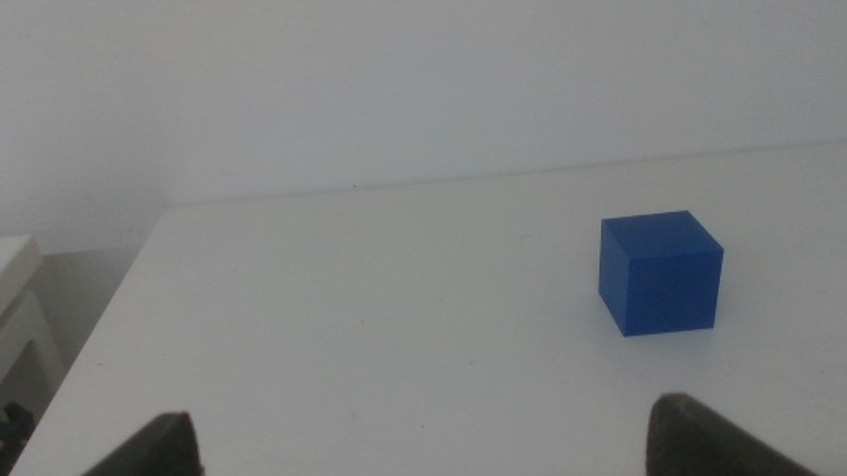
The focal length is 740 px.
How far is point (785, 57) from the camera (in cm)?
57.9
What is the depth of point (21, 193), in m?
0.63
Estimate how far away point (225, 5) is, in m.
0.56
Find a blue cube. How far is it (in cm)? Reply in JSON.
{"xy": [660, 251], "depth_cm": 38.1}
